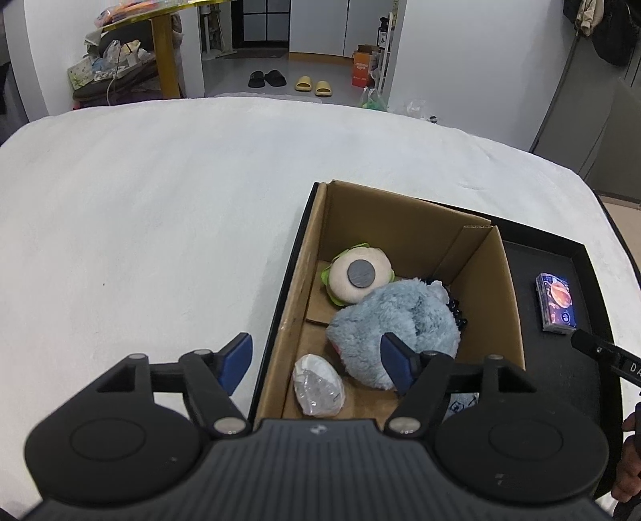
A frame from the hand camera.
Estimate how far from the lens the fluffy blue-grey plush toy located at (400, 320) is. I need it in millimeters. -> About 184 mm.
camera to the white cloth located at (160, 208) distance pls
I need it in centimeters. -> Roughly 34.7 cm from the viewpoint.
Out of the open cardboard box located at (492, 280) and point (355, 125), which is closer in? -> Going with the open cardboard box located at (492, 280).
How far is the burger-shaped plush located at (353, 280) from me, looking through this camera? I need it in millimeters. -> Roughly 237 mm from the viewpoint.
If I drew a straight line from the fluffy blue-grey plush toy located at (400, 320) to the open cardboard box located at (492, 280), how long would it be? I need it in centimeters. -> Approximately 8.7 cm.
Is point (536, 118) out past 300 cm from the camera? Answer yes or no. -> no
